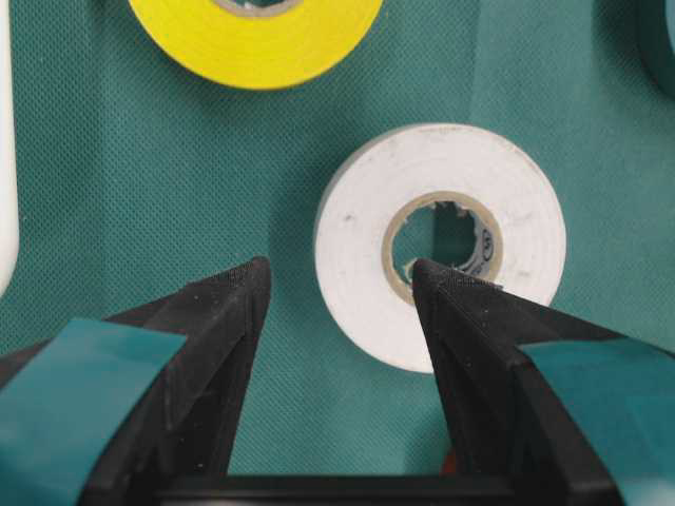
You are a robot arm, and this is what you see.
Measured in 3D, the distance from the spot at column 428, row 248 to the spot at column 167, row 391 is 0.13 meters.
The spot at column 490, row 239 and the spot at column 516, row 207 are 0.01 meters apart.
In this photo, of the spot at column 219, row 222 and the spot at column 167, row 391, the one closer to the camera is the spot at column 167, row 391.
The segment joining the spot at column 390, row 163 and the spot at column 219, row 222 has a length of 0.05 meters.
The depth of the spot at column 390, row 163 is 0.18 meters.
